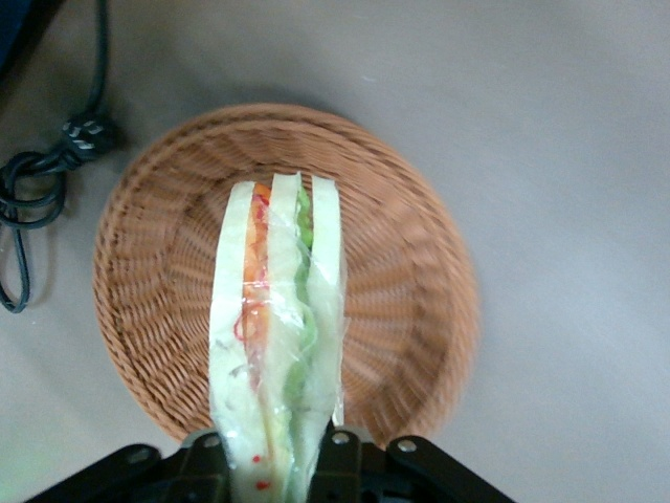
<question>Kindly provide the distance between the spot at pixel (156, 233) and the spot at pixel (84, 224).
A: 10.2 cm
B: 6.9 cm</question>
<answer>A</answer>
<question>Say the depth of the spot at pixel (156, 233).
A: 31.1 cm
B: 66.8 cm</question>
<answer>A</answer>
<question>What's nearer the camera in this picture, the spot at pixel (84, 224) or the spot at pixel (213, 354)?
A: the spot at pixel (84, 224)
B: the spot at pixel (213, 354)</question>
<answer>B</answer>
<question>Give the 3D distance separating the spot at pixel (182, 197) and the spot at pixel (185, 245).
A: 1.9 cm
B: 4.1 cm</question>
<answer>B</answer>
